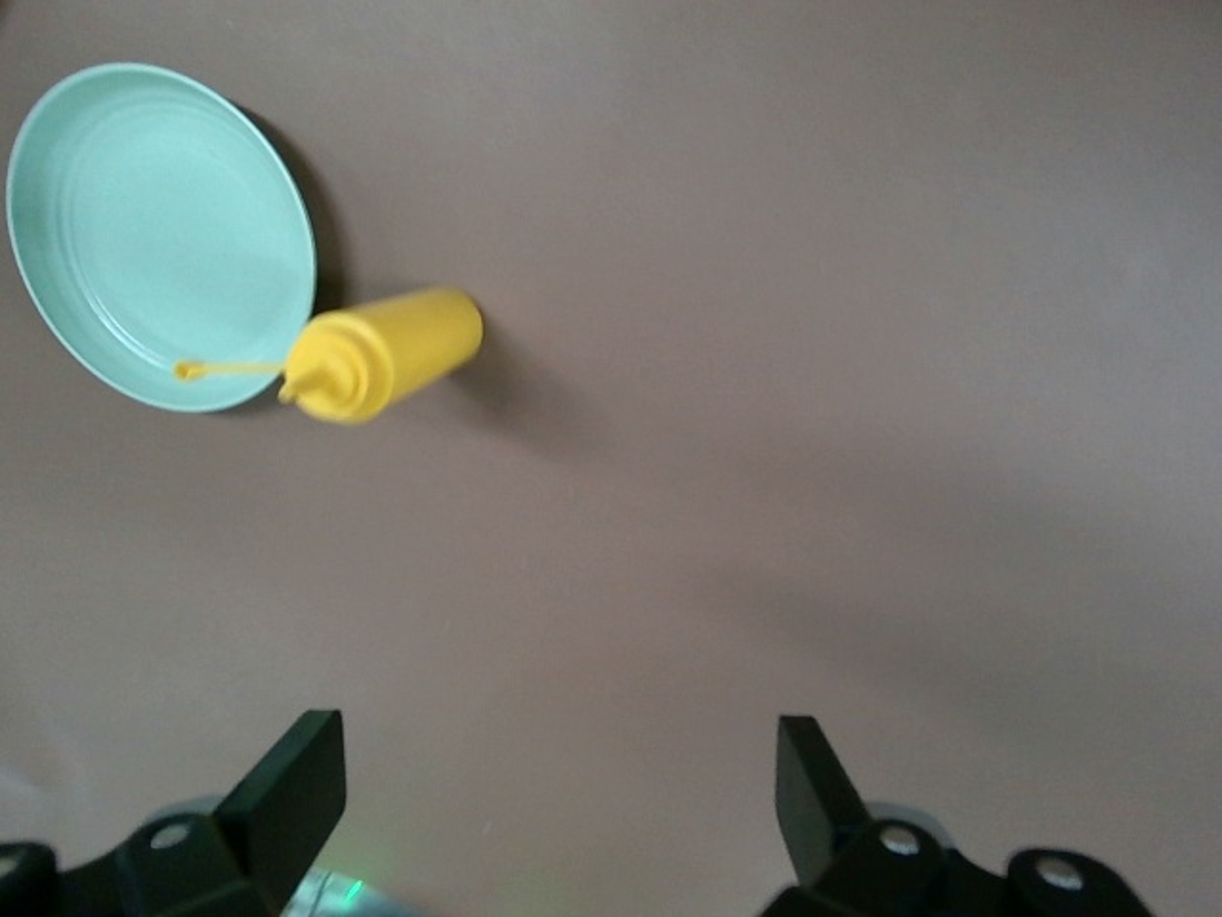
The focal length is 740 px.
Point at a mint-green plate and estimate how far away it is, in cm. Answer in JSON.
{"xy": [159, 224], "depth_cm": 45.6}
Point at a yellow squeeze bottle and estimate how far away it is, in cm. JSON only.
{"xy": [358, 358], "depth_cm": 31.4}
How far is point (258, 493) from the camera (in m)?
0.51
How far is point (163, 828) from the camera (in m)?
0.11
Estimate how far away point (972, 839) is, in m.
0.51
